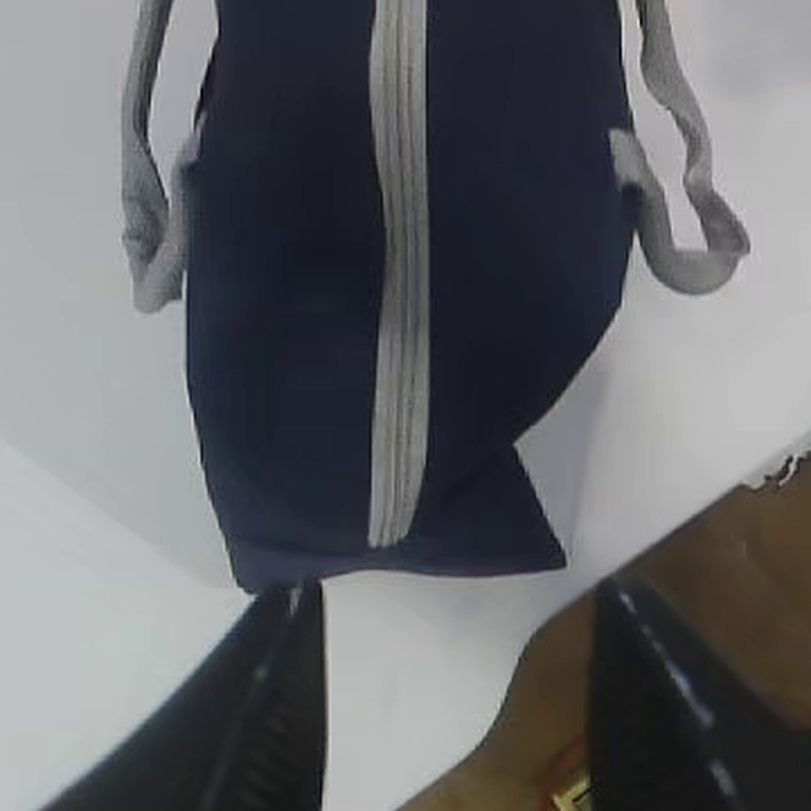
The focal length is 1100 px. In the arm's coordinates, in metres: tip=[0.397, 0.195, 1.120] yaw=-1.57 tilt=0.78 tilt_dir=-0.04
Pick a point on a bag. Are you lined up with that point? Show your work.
Bag: at (417, 188)
Where the gripper would land if it went straight down: (415, 809)
Error right in the picture ≈ -0.005 m
Error up in the picture ≈ 0.142 m
Picture right, in the arm's axes = (cos(yaw), sin(yaw)) = (cos(-1.57), sin(-1.57)) = (0.001, -1.000)
Picture up, in the arm's axes = (-sin(yaw), cos(yaw)) = (1.000, 0.001)
Move = error right · picture right + error up · picture up = -0.005 · (0.001, -1.000) + 0.142 · (1.000, 0.001) = (0.142, 0.005) m
Target = tip + move = (0.397, 0.195) + (0.142, 0.005) = (0.539, 0.200) m
Distance to move = √(0.142² + 0.005²) = 0.142 m
Lined up (within 0.02 m)? 0.142 ≥ 0.02, so no
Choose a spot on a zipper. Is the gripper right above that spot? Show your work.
Zipper: at (397, 12)
Where the gripper would land if it went straight down: (415, 809)
Error right in the picture ≈ -0.011 m
Error up in the picture ≈ 0.184 m
Picture right, in the arm's axes = (cos(yaw), sin(yaw)) = (cos(-1.57), sin(-1.57)) = (0.001, -1.000)
Picture up, in the arm's axes = (-sin(yaw), cos(yaw)) = (1.000, 0.001)
Move = error right · picture right + error up · picture up = -0.011 · (0.001, -1.000) + 0.184 · (1.000, 0.001) = (0.184, 0.011) m
Target = tip + move = (0.397, 0.195) + (0.184, 0.011) = (0.581, 0.206) m
Distance to move = √(0.184² + 0.011²) = 0.184 m
Lined up (within 0.02 m)? 0.184 ≥ 0.02, so no
